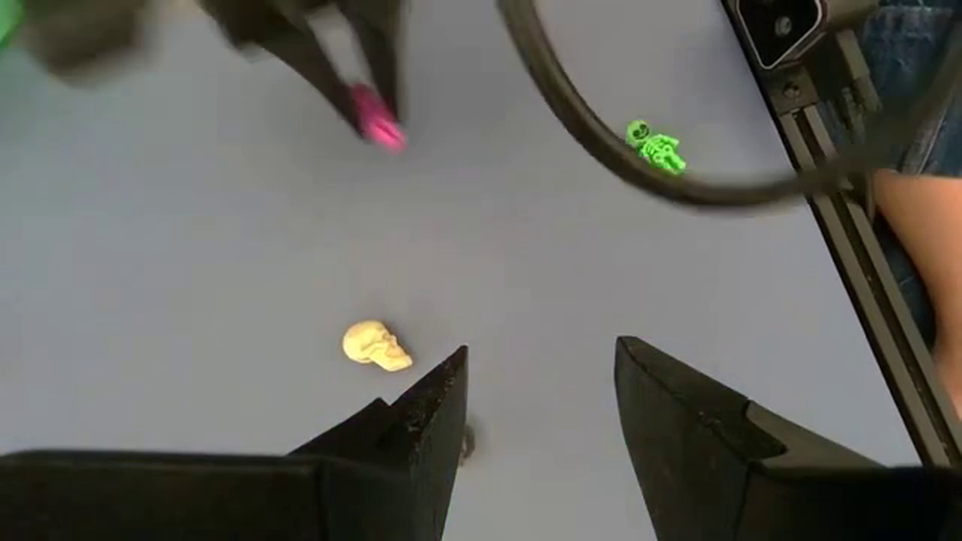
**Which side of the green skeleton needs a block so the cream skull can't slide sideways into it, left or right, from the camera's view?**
Left

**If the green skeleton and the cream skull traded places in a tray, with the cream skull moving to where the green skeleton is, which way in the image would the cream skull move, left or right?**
Right

